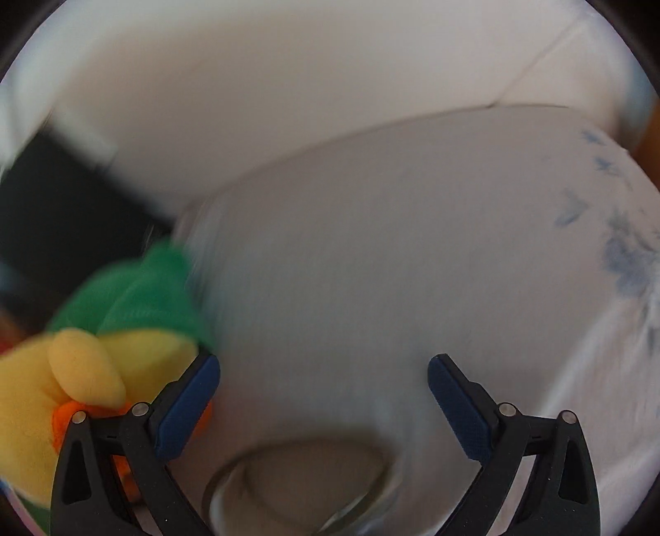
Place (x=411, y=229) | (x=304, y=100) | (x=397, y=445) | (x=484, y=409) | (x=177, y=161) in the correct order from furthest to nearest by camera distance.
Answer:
(x=177, y=161) → (x=304, y=100) → (x=411, y=229) → (x=397, y=445) → (x=484, y=409)

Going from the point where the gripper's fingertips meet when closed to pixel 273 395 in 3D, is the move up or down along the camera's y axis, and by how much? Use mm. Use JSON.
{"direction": "down", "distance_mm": 30}

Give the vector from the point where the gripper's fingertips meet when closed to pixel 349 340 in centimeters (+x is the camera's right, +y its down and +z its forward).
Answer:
(1.2, -0.4, 0.4)

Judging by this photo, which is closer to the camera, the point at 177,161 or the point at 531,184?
the point at 531,184

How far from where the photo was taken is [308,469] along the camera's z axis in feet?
0.367

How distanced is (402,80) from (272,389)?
249mm

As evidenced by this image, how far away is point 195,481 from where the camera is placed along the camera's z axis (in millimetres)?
129

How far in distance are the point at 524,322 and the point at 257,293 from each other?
0.536 feet

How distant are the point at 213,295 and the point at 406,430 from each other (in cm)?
15.5

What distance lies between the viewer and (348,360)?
0.425 ft

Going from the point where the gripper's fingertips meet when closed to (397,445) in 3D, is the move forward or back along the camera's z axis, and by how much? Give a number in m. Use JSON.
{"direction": "back", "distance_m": 0.021}

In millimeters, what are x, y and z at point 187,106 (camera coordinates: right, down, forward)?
(-110, -139, 146)

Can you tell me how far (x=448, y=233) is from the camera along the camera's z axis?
0.138m

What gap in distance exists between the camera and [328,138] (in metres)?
0.198

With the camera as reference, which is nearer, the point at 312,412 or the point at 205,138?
the point at 312,412

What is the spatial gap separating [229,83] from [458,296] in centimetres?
21.4

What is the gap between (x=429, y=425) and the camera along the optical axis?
4.20 inches

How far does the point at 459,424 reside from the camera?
76 millimetres

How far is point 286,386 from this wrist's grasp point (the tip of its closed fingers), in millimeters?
33

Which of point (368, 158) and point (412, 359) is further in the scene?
point (368, 158)

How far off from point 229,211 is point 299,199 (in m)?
0.064

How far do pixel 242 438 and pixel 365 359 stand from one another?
95 millimetres

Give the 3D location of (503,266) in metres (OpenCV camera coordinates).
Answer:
(0.103, -0.008, 0.121)

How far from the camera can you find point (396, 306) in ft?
0.438

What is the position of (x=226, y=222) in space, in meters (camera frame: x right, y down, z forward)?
(-0.082, -0.048, 0.195)

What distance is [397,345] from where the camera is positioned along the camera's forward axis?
126mm

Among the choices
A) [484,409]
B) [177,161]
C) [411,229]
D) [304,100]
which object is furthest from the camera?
[177,161]
